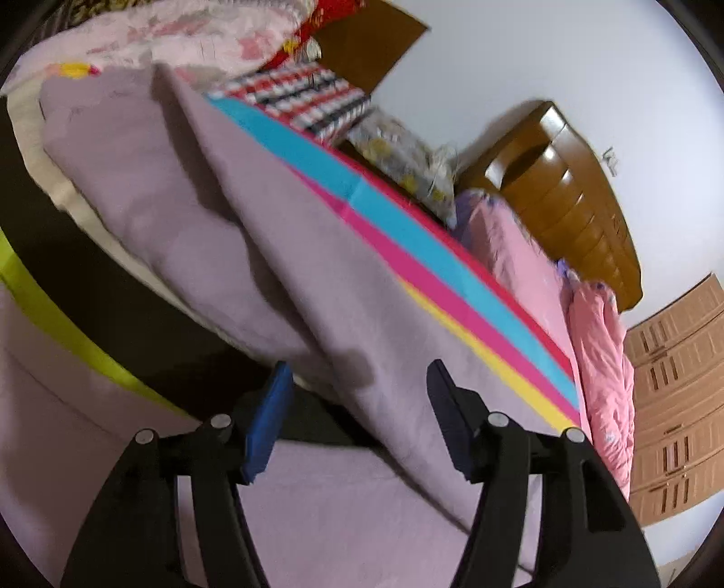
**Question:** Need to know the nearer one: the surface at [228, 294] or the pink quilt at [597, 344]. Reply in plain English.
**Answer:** Pretty sure it's the surface at [228, 294].

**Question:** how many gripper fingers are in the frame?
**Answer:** two

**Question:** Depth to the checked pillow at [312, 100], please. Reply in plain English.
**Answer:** Its depth is about 743 mm.

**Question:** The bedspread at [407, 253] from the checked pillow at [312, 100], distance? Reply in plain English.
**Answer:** roughly 794 mm

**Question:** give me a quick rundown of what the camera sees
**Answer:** A fisheye view of a bedroom, with a dull mauve cloth lying over a bed cover that has bright stripes and a black band. Behind it are pillows, pink bedding and a brown headboard, with brown slatted doors on the right. Two dark gripper fingers reach in from the bottom.

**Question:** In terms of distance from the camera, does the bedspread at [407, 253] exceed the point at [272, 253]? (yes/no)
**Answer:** Yes

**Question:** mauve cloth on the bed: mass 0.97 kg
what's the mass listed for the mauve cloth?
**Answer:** 0.97 kg

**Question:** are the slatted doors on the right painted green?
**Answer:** No, the slatted doors are brown.

